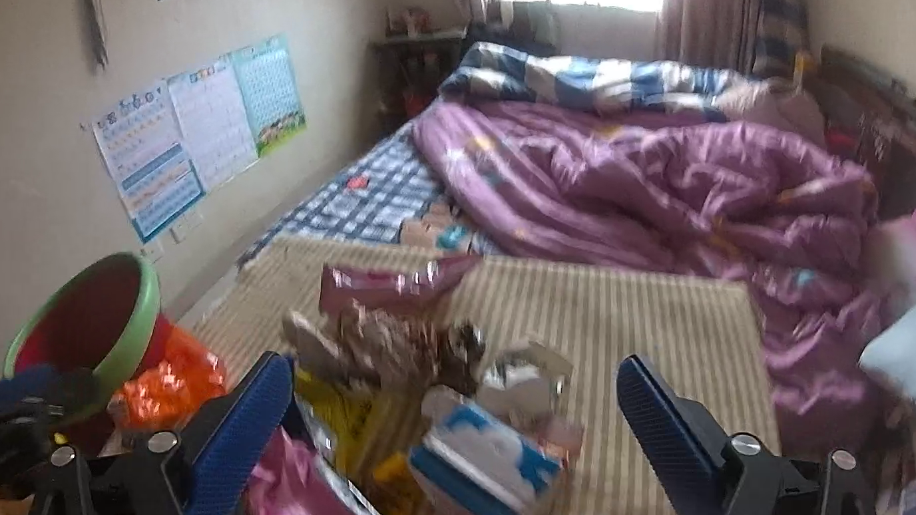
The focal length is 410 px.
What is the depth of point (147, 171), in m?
1.326
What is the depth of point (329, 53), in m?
2.244
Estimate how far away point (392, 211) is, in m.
1.154
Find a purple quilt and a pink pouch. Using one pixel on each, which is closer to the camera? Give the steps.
Purple quilt: at (646, 191), depth ≈ 89.5 cm
Pink pouch: at (391, 291), depth ≈ 34.0 cm
Comparison: 34.0 < 89.5
Closer to the camera: pink pouch
